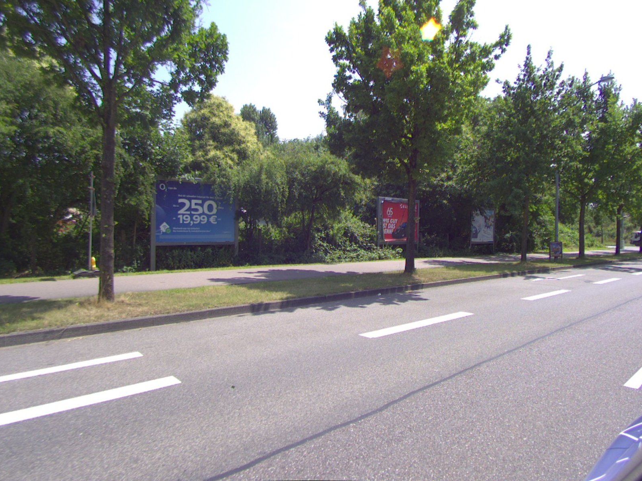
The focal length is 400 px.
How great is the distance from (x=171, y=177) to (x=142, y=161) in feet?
6.75

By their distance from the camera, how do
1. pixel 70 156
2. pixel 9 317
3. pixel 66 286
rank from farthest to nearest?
pixel 70 156 → pixel 66 286 → pixel 9 317

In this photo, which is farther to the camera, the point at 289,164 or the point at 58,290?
the point at 289,164

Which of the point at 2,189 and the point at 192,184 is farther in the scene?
the point at 192,184

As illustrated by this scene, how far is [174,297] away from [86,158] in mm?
10020

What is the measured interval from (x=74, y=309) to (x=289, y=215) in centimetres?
1313

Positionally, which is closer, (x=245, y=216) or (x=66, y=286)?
(x=66, y=286)

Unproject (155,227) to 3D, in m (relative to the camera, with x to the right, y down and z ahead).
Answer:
(-6.79, -0.50, 16.21)

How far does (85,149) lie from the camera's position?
14.7 meters

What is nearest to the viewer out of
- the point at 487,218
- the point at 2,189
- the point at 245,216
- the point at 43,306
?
the point at 43,306

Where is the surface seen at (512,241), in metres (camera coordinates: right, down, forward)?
(16.00, 0.12, 33.64)

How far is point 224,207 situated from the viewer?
1809 cm

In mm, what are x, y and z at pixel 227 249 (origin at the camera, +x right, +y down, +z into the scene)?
(-4221, 405, 17882)

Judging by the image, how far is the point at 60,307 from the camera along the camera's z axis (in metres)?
7.21

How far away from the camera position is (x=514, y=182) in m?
18.9

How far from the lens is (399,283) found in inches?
457

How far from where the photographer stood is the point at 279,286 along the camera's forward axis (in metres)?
10.6

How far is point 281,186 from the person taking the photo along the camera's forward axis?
60.2 feet

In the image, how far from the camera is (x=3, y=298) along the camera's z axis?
8.02 m

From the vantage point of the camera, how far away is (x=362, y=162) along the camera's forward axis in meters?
13.1

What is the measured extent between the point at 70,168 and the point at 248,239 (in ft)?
27.2

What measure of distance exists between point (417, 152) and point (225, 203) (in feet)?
29.0

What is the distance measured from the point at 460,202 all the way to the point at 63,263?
87.6 ft
